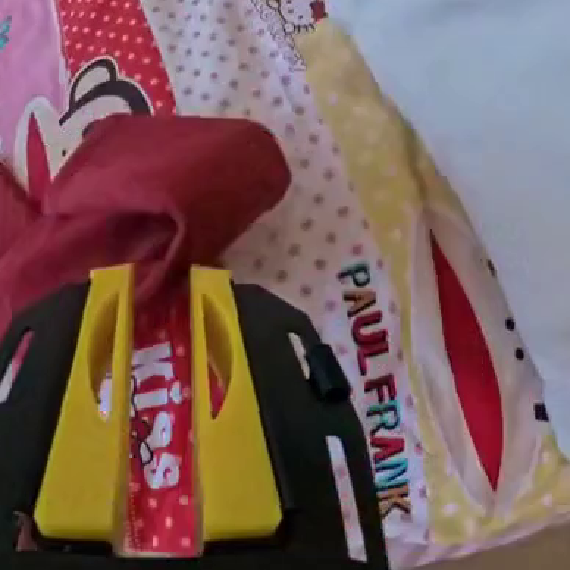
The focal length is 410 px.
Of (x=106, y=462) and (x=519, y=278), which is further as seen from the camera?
(x=519, y=278)

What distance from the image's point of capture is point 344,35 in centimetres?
30.1

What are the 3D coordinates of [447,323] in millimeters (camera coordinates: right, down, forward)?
(106, 24, 264)

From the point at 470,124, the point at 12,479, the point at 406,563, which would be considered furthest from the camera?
the point at 406,563

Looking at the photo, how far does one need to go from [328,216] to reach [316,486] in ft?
0.771

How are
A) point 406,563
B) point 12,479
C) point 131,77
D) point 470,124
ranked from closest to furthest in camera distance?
1. point 12,479
2. point 470,124
3. point 406,563
4. point 131,77

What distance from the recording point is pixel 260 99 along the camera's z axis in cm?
31.0

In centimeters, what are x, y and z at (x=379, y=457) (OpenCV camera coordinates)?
(6.3, 10.5, 24.8)

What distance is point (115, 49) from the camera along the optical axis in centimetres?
34.8

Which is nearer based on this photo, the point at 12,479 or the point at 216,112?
the point at 12,479

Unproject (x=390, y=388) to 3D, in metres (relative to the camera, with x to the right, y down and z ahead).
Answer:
(0.069, 0.064, 0.260)

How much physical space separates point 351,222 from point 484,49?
0.140m

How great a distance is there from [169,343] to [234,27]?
10.89 inches

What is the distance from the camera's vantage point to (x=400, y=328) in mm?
264

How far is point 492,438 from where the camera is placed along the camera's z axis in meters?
0.243

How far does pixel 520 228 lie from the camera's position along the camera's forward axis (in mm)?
201

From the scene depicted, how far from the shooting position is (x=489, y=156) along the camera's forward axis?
0.659 feet

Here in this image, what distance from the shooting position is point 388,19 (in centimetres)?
20.6

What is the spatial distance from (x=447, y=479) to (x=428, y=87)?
227 millimetres

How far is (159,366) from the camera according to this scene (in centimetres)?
27.9

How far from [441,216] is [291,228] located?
0.104 metres

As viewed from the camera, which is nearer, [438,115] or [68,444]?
[68,444]
